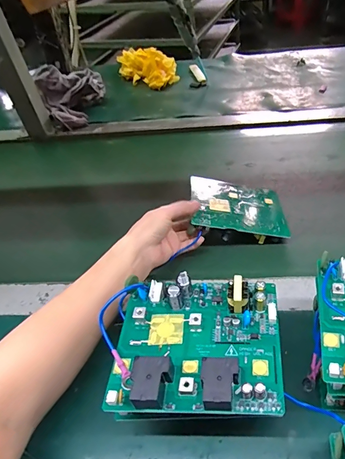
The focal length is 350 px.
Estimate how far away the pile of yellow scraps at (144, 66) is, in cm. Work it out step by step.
Opposite edges: (119, 68), (176, 68)
Real size ≈ 15.2 cm
Apparent size = 176 - 119 = 57 px
Distance from the camera = focal length × real size / apparent size = 350 × 15.2 / 57 = 93.3 cm
